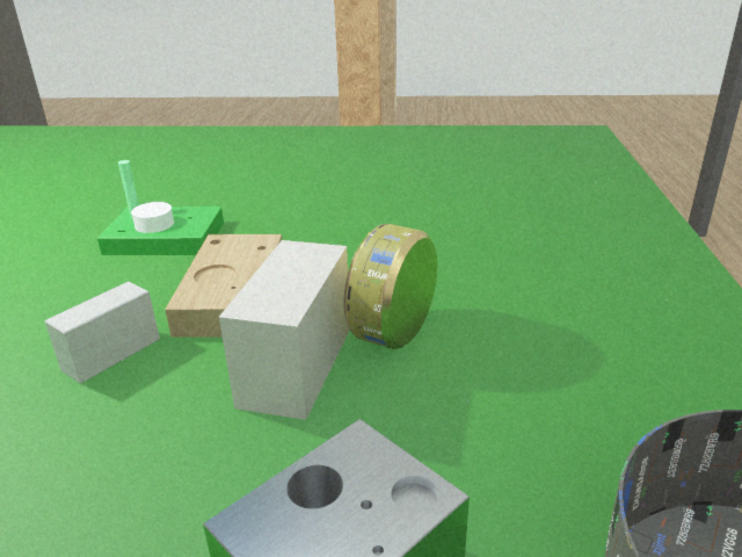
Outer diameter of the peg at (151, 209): 0.036 metres
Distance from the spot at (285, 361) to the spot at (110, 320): 0.143 metres
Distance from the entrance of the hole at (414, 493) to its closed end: 0.005 metres
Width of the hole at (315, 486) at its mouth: 0.024 metres
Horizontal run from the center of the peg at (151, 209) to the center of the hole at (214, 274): 0.140 metres
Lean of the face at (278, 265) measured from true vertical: 90°
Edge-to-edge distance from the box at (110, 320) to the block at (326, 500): 0.211 metres
